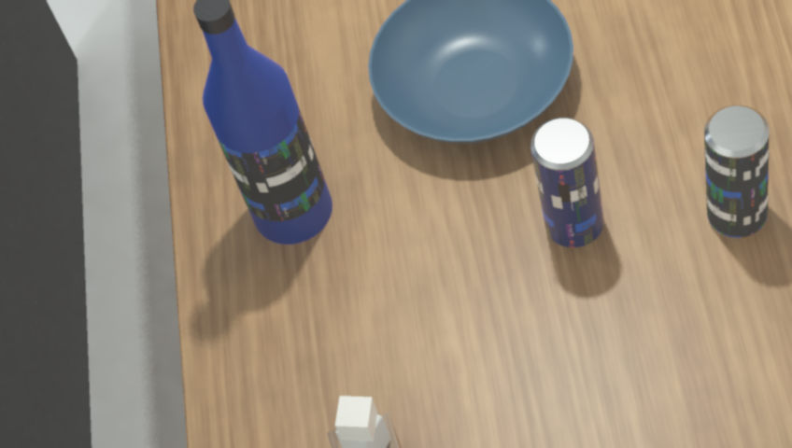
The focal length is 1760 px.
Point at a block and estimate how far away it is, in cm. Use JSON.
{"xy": [356, 418], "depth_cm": 138.2}
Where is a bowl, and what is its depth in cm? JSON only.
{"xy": [470, 65], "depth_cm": 170.0}
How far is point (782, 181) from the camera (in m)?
1.577
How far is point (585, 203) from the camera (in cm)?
151.6
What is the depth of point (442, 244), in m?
1.602
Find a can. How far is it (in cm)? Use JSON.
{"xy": [568, 182], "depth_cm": 148.3}
